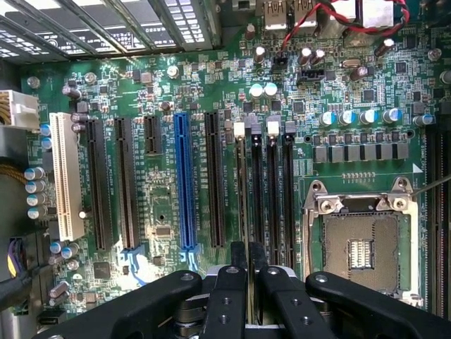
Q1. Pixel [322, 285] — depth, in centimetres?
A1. approx. 9.9 centimetres

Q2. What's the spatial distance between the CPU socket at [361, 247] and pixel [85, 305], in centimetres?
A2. approx. 20.3 centimetres

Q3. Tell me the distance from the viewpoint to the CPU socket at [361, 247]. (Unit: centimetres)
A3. approx. 18.7 centimetres

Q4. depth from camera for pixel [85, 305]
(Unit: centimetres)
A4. approx. 20.4 centimetres

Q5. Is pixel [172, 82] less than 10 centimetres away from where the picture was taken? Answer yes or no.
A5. no

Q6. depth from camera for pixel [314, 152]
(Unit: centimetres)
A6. approx. 18.5 centimetres

